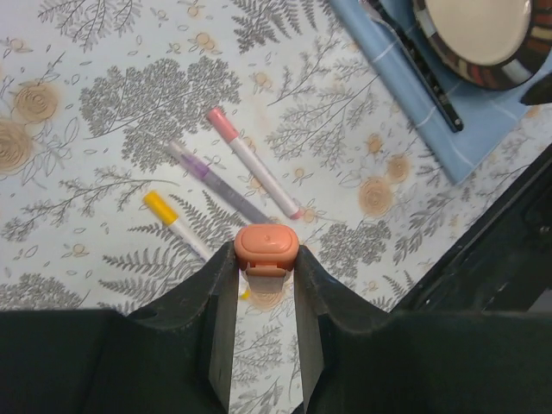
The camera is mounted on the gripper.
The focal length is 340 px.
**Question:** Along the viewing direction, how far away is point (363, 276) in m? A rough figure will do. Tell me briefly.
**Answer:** About 0.35 m from the camera.

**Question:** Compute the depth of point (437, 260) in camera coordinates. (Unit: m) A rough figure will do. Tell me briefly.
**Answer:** It's roughly 0.38 m from the lens.

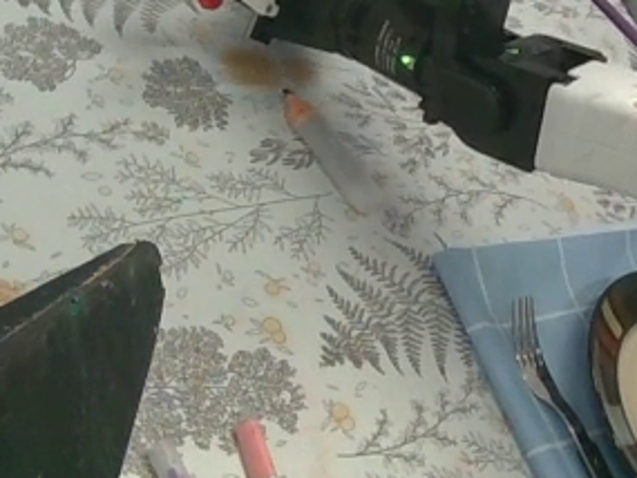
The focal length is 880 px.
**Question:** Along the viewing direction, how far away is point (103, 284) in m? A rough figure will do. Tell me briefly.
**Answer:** About 0.13 m from the camera.

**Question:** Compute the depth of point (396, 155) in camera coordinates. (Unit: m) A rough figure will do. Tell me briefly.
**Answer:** It's roughly 0.62 m from the lens.

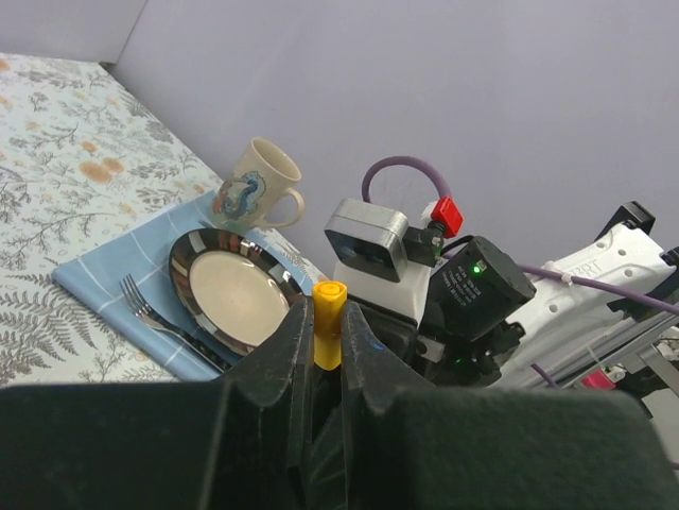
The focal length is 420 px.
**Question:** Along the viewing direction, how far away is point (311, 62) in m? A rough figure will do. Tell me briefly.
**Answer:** About 0.72 m from the camera.

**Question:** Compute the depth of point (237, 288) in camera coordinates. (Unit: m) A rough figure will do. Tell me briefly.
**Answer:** It's roughly 0.56 m from the lens.

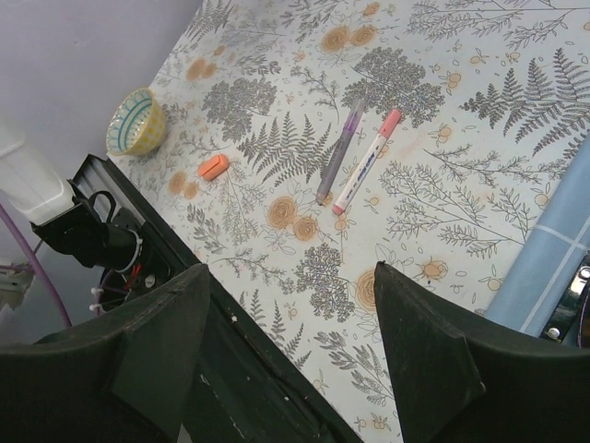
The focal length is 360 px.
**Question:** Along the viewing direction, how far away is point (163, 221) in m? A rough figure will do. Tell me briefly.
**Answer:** About 0.54 m from the camera.

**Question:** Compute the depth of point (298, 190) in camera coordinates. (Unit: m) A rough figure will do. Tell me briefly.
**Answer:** It's roughly 0.42 m from the lens.

